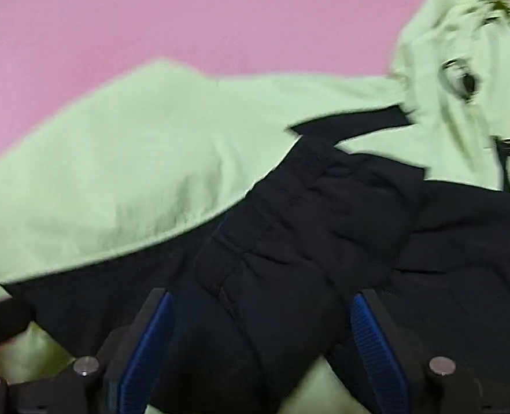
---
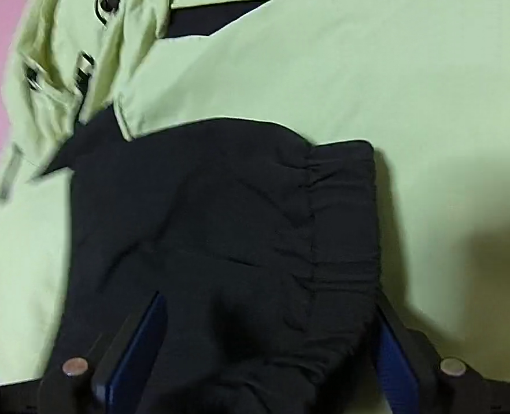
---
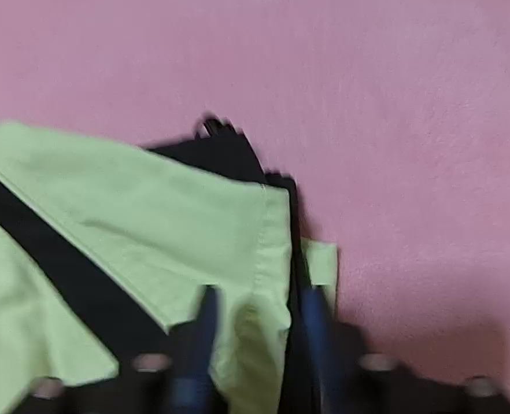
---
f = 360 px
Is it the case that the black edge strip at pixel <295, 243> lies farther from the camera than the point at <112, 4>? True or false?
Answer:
false
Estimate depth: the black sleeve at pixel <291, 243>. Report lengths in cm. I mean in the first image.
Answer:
19
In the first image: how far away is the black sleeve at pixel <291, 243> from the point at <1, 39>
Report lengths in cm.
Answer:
52
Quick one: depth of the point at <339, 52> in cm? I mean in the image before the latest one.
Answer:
14
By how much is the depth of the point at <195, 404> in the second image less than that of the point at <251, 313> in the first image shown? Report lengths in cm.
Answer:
5
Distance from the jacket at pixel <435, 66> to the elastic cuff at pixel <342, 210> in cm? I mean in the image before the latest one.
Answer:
7
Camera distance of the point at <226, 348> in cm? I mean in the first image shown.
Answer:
16
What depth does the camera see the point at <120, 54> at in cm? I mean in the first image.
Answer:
32
